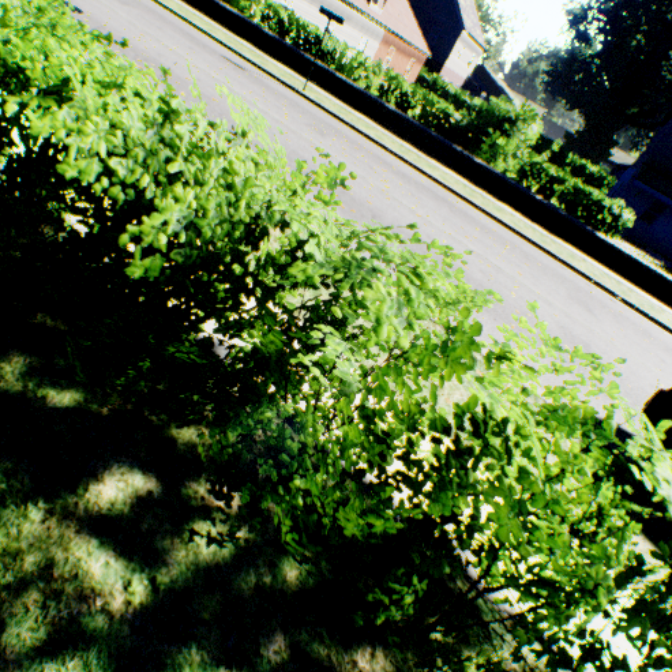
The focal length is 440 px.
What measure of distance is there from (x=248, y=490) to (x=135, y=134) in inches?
67.8

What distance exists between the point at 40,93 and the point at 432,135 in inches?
659

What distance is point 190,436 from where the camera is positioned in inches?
115

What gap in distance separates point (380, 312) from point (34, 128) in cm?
165

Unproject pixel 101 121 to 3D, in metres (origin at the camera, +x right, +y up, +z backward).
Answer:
(-1.01, 0.92, -1.86)

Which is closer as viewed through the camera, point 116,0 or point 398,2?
point 116,0

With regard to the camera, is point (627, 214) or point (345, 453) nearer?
point (345, 453)

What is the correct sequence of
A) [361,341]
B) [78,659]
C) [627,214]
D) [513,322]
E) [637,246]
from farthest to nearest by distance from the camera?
[637,246] → [627,214] → [513,322] → [361,341] → [78,659]

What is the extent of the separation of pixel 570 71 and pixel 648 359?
260 feet

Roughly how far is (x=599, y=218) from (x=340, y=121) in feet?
33.0

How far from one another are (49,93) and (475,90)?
6941 cm

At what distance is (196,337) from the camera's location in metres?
3.41

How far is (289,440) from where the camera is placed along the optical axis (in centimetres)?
207

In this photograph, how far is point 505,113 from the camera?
1721cm

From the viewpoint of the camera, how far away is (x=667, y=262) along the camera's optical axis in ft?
89.7

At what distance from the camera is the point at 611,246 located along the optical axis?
15.1 meters

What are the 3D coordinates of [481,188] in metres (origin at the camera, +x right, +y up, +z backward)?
(5.36, 5.42, -16.31)

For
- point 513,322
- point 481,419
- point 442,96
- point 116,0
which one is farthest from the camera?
point 442,96

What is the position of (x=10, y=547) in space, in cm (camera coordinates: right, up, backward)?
(-155, -100, -202)

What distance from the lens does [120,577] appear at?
213 cm

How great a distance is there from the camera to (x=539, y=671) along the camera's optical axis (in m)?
2.66

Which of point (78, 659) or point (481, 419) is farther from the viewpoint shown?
point (78, 659)

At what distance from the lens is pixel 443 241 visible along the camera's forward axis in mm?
9120
